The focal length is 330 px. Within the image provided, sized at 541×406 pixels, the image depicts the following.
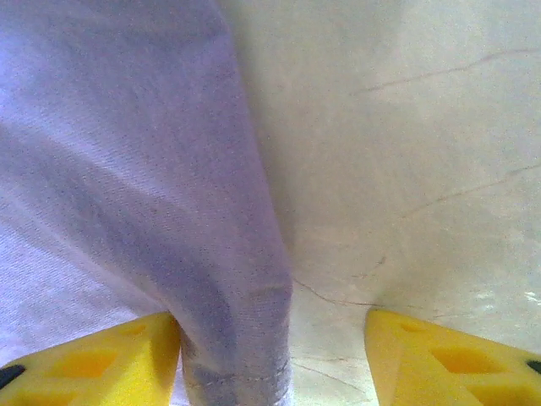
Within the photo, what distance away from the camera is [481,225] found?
0.231 ft

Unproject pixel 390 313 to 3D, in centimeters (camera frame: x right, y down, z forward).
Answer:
(3.2, 2.8, 8.5)

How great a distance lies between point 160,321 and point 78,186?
0.125ft

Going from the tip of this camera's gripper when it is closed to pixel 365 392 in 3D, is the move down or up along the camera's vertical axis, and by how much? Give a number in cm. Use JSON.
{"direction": "down", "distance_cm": 2.6}

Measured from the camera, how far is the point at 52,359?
0.219ft

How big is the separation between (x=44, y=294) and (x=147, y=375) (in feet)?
0.152

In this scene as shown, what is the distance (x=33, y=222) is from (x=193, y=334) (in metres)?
0.049

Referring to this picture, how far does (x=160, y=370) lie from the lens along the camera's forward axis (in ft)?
0.261

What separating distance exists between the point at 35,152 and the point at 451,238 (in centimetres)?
9.3

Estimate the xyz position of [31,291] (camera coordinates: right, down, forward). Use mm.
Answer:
(-68, 25, 95)

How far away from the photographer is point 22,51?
61mm

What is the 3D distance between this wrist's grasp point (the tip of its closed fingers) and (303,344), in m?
0.012

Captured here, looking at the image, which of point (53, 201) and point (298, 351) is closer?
point (53, 201)

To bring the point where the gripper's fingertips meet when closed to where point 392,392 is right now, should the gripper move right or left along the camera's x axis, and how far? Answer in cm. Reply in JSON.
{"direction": "right", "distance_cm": 2.8}

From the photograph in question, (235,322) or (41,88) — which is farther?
(235,322)

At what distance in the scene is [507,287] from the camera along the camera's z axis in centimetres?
7.9

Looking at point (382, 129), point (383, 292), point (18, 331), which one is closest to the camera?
point (382, 129)

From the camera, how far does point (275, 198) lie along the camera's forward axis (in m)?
0.072

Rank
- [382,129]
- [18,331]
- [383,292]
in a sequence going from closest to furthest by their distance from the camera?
1. [382,129]
2. [383,292]
3. [18,331]

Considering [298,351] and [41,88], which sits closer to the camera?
[41,88]

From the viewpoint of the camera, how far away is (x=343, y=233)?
0.075 metres

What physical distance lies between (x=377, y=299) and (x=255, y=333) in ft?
0.108

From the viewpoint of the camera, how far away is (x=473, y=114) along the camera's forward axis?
5.9 cm

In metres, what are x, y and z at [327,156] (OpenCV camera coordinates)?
(0.012, -0.009, 0.066)

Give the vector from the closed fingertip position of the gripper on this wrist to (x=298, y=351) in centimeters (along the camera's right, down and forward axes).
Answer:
(0.8, 0.9, 0.6)

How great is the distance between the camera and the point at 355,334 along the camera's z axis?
3.64 inches
